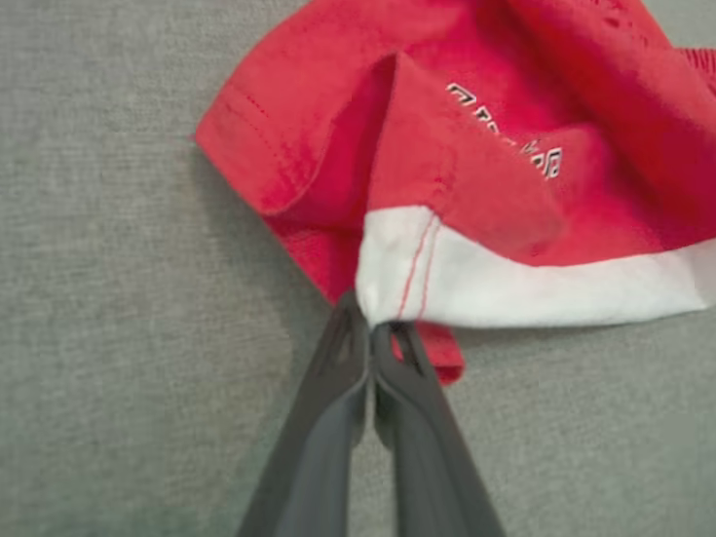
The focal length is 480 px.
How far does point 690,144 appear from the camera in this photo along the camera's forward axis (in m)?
0.17

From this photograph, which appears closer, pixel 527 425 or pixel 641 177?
pixel 527 425

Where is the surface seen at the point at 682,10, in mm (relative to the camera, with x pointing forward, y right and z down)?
(310, 214, -170)

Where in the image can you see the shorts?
(508, 171)

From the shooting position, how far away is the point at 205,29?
6.06 inches

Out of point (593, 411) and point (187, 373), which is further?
point (593, 411)

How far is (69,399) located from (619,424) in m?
0.17

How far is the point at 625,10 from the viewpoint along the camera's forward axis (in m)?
0.21

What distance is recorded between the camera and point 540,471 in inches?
5.81

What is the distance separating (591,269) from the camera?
0.561 feet

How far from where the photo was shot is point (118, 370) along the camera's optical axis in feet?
0.36

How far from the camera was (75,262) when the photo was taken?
0.11 meters

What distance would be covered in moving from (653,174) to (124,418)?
0.20 m

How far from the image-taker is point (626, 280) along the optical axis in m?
0.18

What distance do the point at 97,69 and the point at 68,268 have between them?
0.202ft

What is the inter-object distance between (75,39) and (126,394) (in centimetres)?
10.4

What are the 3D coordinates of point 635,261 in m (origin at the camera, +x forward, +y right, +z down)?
(0.183, 0.107, -0.003)

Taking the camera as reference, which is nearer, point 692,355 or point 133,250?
point 133,250
